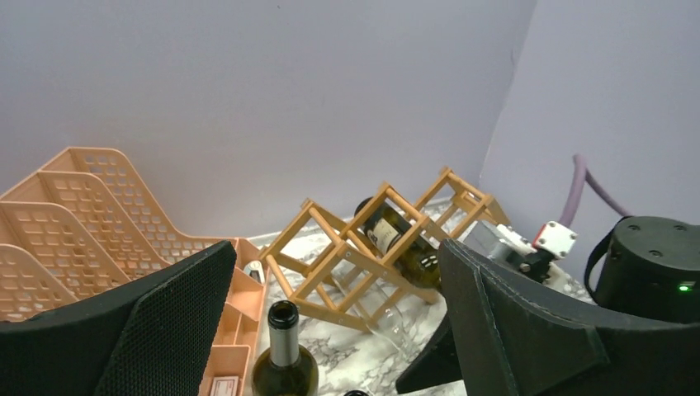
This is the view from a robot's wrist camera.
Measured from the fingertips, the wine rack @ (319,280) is 14.5 inches away.
